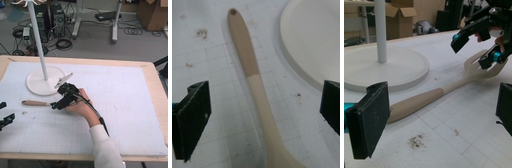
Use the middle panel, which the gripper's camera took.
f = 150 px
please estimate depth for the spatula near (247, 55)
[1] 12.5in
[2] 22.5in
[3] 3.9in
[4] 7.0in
[4]
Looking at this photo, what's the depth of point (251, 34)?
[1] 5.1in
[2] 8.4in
[2]
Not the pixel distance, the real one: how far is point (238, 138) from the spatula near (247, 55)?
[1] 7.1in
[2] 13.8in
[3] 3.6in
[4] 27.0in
[3]
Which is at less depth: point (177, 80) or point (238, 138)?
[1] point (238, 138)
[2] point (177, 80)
[1]
